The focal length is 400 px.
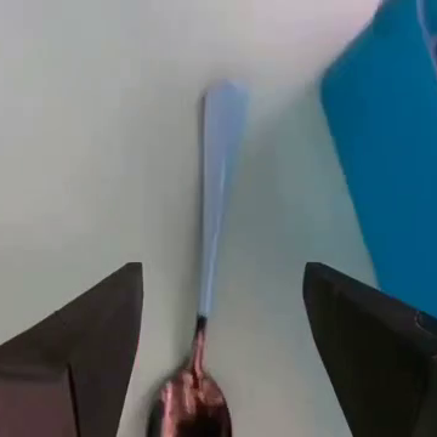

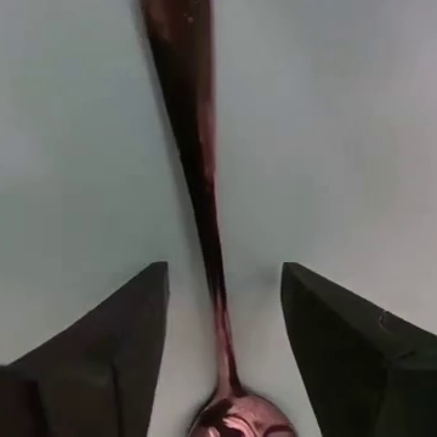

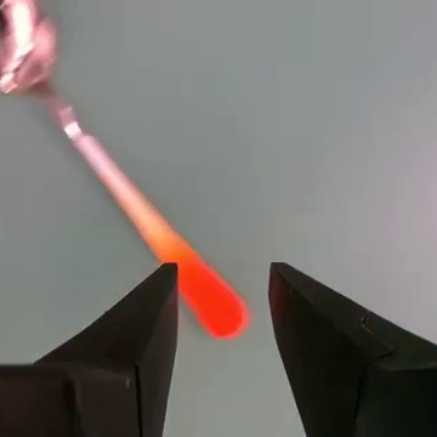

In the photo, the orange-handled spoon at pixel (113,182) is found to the left of the gripper.
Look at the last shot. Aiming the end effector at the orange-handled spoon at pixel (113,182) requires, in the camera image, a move up.
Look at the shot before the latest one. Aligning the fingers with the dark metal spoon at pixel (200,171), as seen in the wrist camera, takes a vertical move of 3 cm up.
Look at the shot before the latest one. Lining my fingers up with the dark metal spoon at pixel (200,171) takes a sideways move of 1 cm left.
